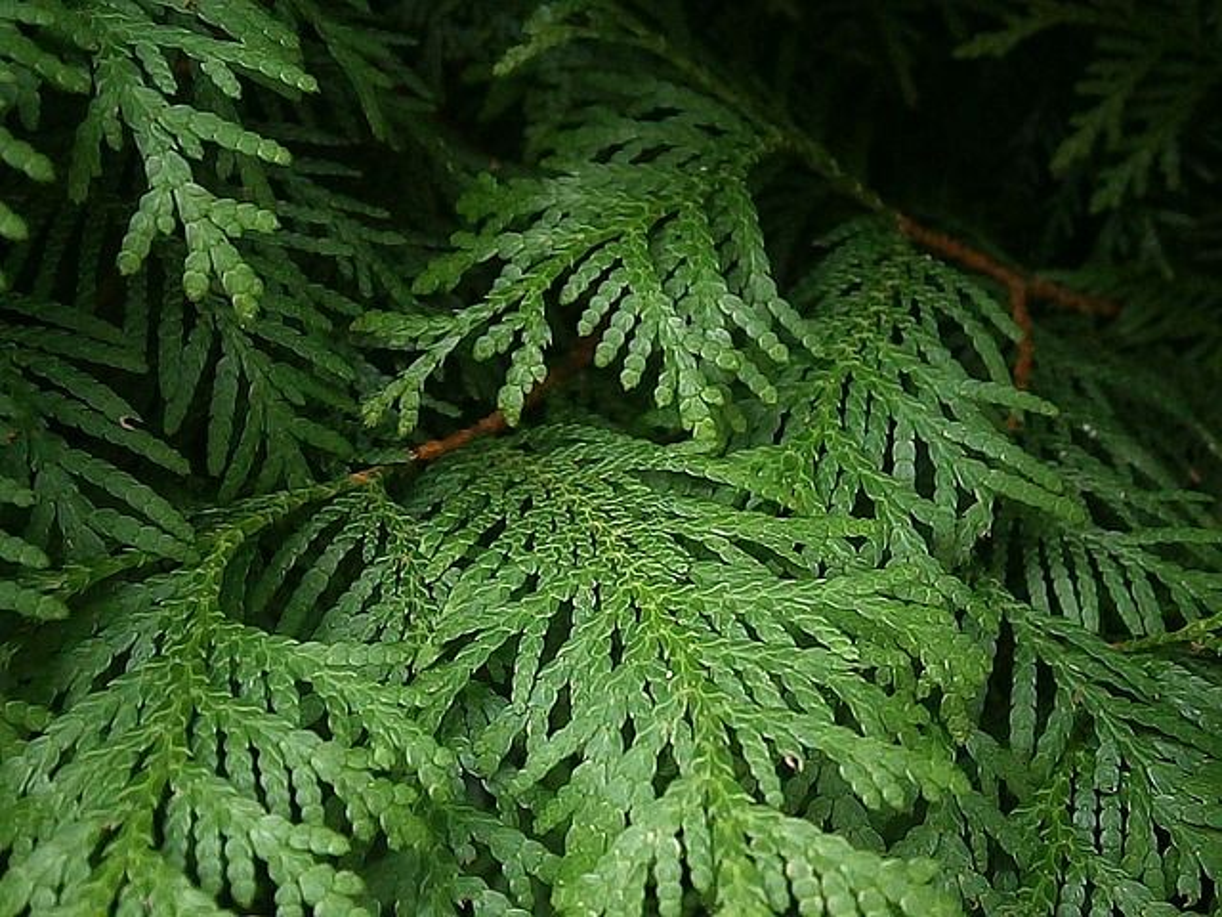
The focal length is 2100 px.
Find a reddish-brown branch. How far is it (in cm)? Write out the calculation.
Pixel: (1012, 287)
Opposite edges: (898, 216), (1114, 314)
Apparent span = √((1114 − 898)² + (314 − 216)²) = 237 px
Real span ≈ 2.7 cm
Depth = focal length × real span / apparent span = 2100 × 2.7 / 237 = 23.9 cm
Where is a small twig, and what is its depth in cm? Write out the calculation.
Pixel: (495, 417)
Opposite edges: (356, 484), (596, 342)
Apparent span = √((596 − 356)² + (484 − 342)²) = 279 px
Real span ≈ 2.7 cm
Depth = focal length × real span / apparent span = 2100 × 2.7 / 279 = 20.3 cm
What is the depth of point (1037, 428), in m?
0.216
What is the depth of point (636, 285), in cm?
19.0
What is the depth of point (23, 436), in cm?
17.8
